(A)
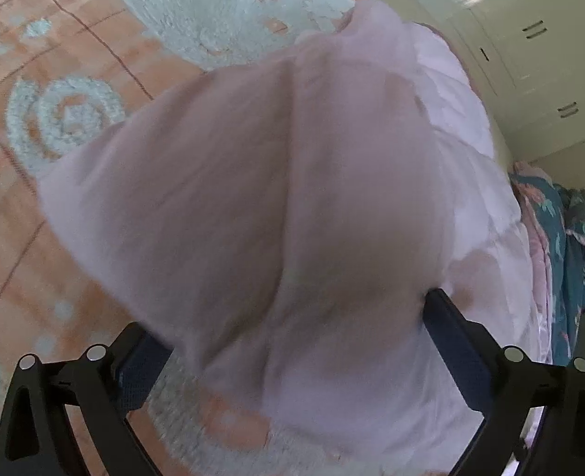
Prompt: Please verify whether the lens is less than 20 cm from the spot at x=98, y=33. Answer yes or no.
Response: yes

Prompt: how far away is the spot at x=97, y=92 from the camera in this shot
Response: Looks like 10.2 cm.

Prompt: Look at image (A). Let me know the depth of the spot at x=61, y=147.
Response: Looks like 9.0 cm.

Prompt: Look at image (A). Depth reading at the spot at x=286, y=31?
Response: The spot at x=286, y=31 sits about 20.0 cm away.

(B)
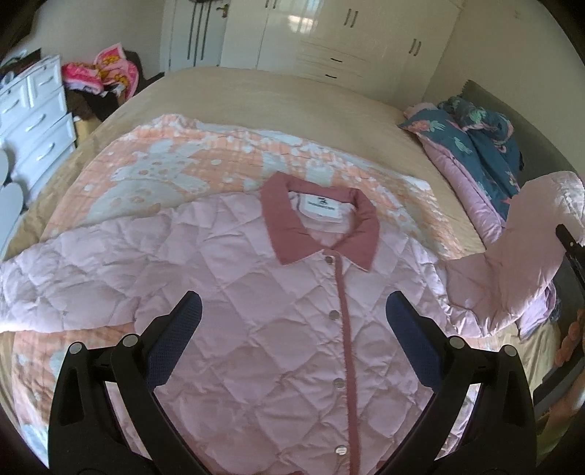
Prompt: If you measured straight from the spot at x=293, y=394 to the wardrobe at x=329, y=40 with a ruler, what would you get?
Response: Around 267.8 cm, point to point.

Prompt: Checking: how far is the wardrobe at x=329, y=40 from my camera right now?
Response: The camera is 169.1 cm from the wardrobe at x=329, y=40.

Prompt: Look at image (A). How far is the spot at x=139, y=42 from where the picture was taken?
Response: Close to 11.7 cm.

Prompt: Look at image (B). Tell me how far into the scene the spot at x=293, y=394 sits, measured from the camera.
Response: Estimated at 22.7 cm.

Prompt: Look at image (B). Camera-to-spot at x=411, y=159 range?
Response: It's roughly 82.7 cm from the lens.

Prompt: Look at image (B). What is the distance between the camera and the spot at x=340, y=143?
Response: 71.9 cm.

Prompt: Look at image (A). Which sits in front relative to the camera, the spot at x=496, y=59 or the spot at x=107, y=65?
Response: the spot at x=107, y=65

